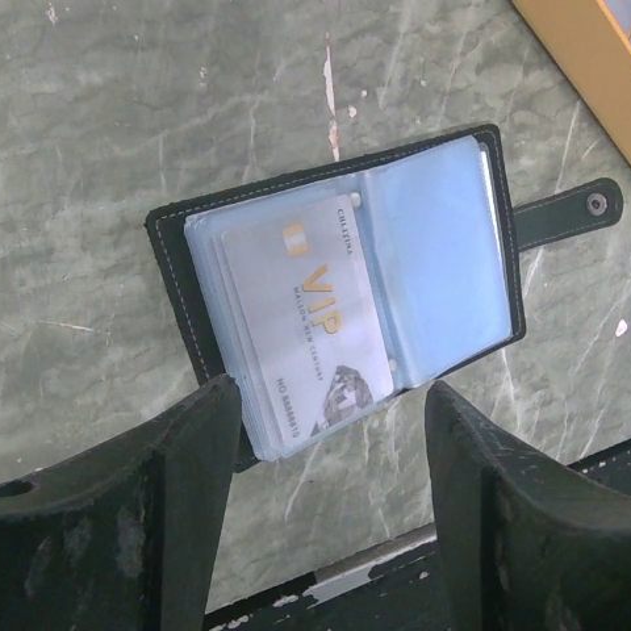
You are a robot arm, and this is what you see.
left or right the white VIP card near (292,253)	Left.
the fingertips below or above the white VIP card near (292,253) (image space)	Below.
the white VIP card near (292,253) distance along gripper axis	69mm.
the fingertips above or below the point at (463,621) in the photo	Above.
